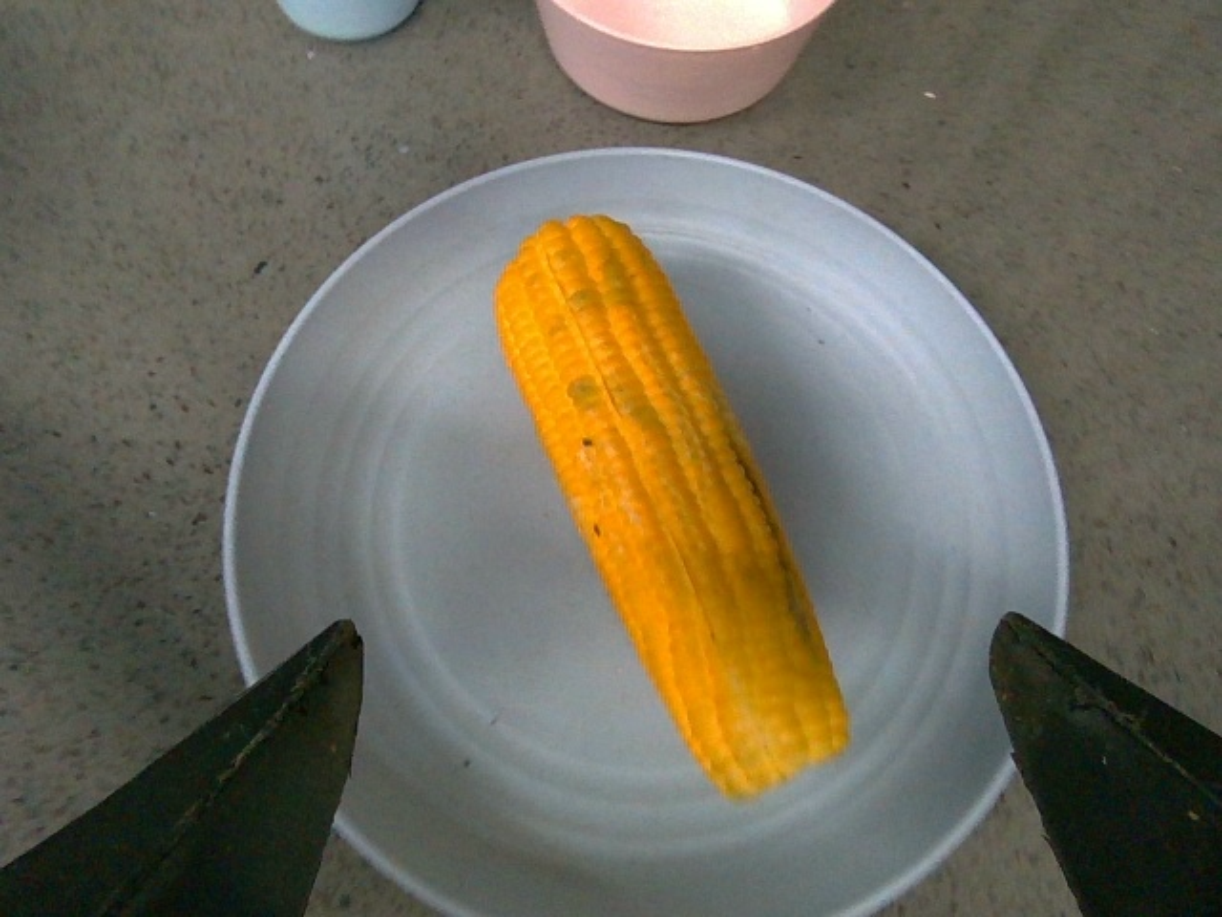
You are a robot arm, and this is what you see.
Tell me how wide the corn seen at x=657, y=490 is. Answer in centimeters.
4.6
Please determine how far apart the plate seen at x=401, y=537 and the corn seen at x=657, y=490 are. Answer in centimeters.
8.1
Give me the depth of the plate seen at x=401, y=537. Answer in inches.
8.5
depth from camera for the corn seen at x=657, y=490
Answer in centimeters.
17.9
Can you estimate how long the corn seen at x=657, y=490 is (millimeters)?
148
